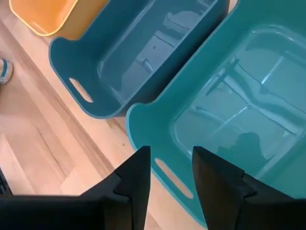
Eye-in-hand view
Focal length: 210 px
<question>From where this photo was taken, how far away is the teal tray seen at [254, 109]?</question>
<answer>Its depth is about 22.2 centimetres.</answer>
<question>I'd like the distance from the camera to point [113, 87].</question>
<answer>Estimated at 30.2 centimetres.</answer>
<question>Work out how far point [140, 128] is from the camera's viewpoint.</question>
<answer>About 20.4 centimetres from the camera.</answer>
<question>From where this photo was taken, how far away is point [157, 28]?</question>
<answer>The camera is 28.7 centimetres from point [157, 28].</answer>
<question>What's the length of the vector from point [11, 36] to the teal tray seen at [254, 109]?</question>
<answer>About 48.5 centimetres.</answer>
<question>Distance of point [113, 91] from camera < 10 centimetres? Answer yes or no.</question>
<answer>no</answer>
